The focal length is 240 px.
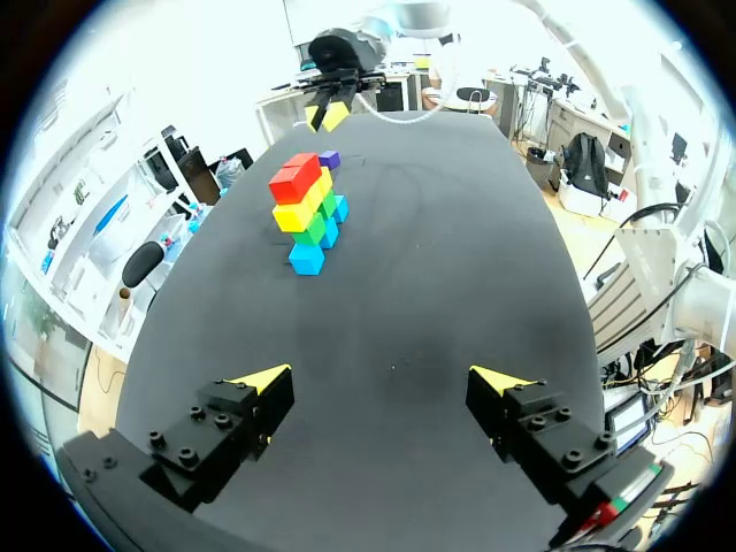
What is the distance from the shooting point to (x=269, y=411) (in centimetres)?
7.6

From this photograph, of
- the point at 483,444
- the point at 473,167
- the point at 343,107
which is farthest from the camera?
the point at 473,167

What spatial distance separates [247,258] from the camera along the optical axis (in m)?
0.33

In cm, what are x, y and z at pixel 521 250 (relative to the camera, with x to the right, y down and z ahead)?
(18.9, -4.1, 28.0)

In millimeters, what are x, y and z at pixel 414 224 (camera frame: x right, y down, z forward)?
(49, -78, 326)

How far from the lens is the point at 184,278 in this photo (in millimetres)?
327

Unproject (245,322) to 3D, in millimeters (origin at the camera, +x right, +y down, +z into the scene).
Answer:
(-164, 51, 263)

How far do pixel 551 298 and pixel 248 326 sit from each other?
0.36 meters

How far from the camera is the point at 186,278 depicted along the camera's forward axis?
0.33 meters

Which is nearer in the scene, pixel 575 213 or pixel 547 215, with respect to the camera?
pixel 547 215

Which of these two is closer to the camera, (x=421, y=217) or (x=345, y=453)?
(x=345, y=453)

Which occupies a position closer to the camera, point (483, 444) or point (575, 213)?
point (483, 444)

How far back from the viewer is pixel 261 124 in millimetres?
2293

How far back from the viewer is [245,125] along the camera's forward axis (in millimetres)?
2090

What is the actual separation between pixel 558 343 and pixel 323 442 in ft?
0.84

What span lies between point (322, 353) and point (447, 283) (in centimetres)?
15.5

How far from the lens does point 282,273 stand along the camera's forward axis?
0.30 metres

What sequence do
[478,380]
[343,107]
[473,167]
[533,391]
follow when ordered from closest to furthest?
[533,391], [478,380], [343,107], [473,167]

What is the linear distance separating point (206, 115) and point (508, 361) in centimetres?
292.1

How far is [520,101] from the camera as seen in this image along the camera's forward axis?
5.578 ft

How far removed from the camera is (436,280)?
0.883 feet

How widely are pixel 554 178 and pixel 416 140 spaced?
1759 mm

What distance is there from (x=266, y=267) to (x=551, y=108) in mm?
2327
